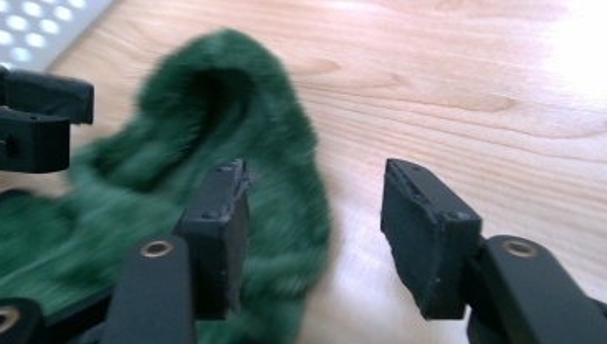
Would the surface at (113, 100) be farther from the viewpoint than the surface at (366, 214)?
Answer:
Yes
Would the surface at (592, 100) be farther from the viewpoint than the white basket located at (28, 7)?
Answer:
No
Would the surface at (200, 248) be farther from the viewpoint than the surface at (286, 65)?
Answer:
No
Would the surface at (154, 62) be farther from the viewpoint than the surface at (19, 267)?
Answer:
Yes
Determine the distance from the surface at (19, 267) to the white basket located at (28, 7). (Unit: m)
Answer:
About 0.207 metres.
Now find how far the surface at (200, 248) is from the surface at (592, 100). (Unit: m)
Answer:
roughly 0.158 metres
